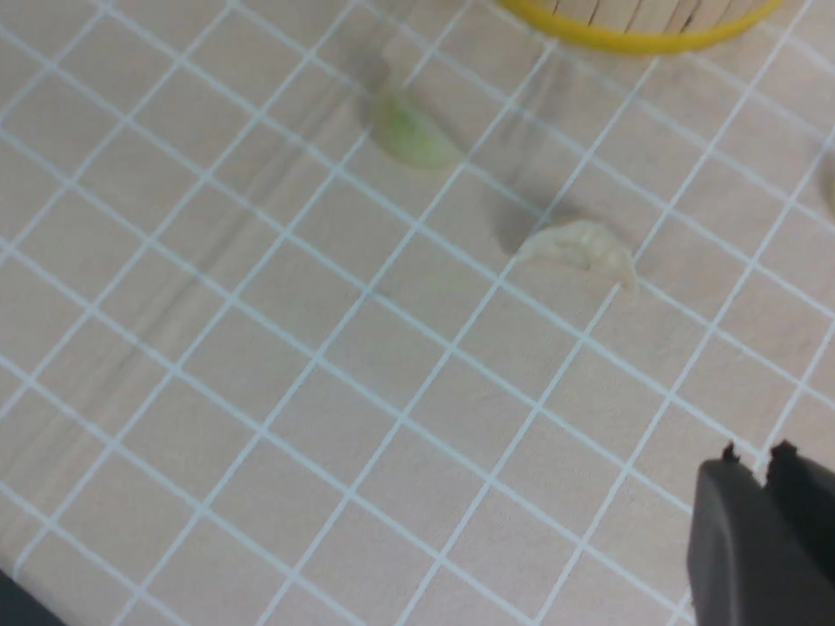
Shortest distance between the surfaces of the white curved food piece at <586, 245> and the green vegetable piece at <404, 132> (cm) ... 5.7
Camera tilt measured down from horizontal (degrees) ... 74
